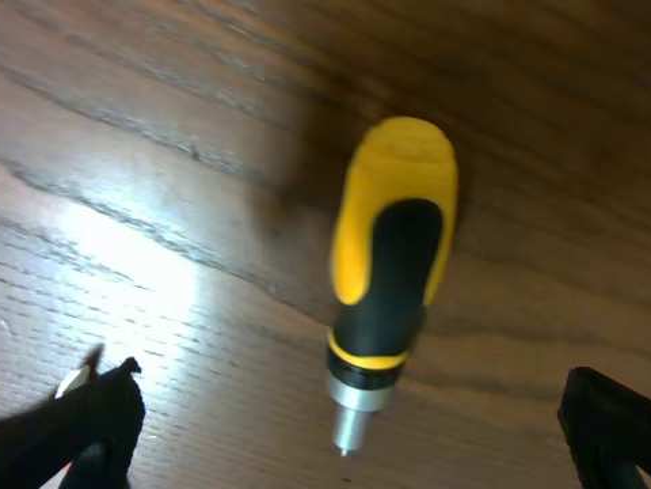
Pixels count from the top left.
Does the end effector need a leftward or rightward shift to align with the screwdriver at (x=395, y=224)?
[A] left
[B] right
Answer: B
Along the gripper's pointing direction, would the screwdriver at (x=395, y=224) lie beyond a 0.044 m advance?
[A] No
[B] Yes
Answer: A
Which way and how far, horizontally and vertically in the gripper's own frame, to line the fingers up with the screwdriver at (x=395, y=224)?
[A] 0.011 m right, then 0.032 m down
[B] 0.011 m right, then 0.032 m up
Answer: B
